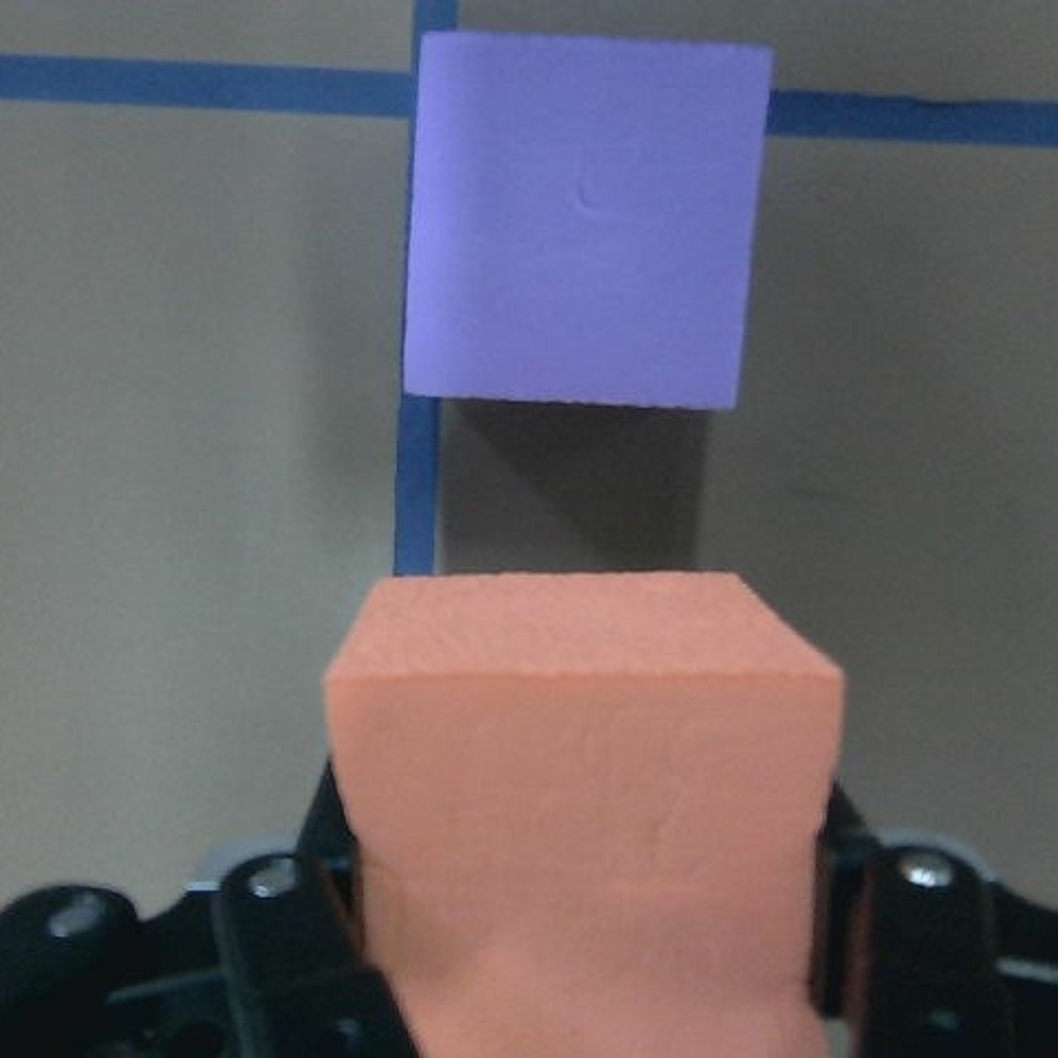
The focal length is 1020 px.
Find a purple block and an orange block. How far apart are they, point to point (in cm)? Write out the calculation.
Purple block: pixel (583, 208), depth: about 15.9 cm
Orange block: pixel (589, 759), depth: about 12.2 cm
Gap across the image: about 7.8 cm
Depth gap = 15.9 - 12.2 = 3.7 cm
Distance = sqrt(gap across the image^2 + depth gap^2) = sqrt(7.8^2 + 3.7^2) = 8.6 cm
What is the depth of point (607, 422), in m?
0.23
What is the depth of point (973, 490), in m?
0.23
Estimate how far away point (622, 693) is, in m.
0.12
